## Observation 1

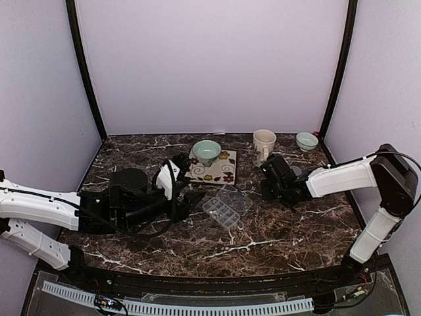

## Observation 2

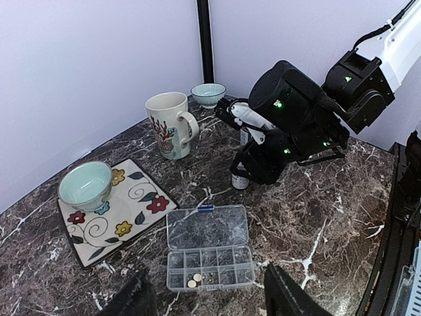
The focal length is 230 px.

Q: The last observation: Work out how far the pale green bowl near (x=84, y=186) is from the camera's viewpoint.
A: 16.5 inches
